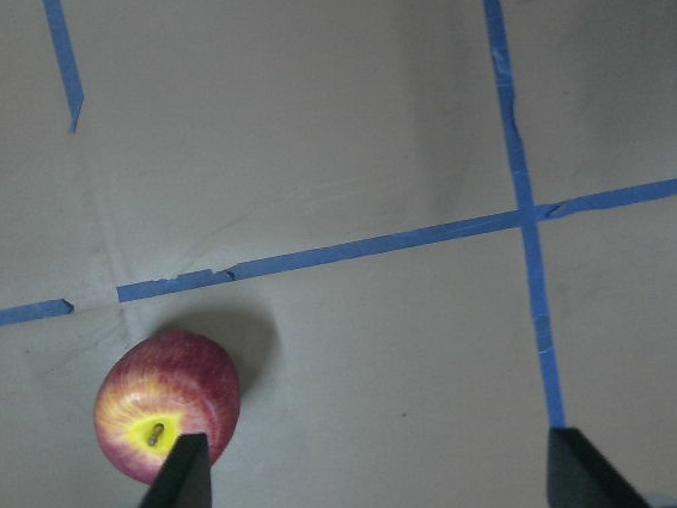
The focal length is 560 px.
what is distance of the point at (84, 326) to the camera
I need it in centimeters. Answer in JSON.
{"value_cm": 34.1}
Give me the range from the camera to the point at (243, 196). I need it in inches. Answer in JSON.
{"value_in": 12.8}
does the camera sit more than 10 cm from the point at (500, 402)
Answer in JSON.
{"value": true}
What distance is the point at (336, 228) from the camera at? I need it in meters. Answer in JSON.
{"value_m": 0.328}
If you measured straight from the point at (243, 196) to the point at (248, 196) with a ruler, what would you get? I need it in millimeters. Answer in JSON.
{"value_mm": 3}
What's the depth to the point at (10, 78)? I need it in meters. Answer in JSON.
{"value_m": 0.313}
